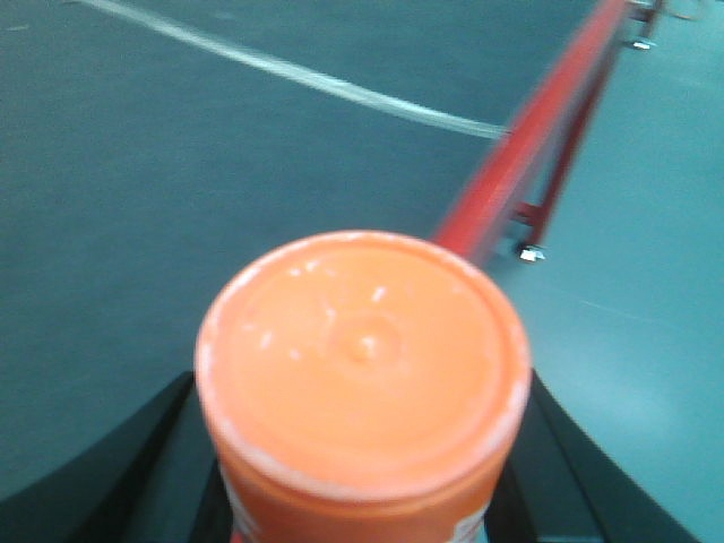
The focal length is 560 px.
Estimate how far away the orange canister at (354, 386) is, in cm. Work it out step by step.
Actual span ≈ 4.8 cm
Edges: (198, 386), (528, 386)
Span in pixels = 528 − 198 = 330 px
Distance = focal length × actual span / span in pixels = 560 × 4.8 / 330 = 8.1 cm
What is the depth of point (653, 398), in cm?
152.9
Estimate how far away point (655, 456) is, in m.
1.460
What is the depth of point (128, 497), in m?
0.078
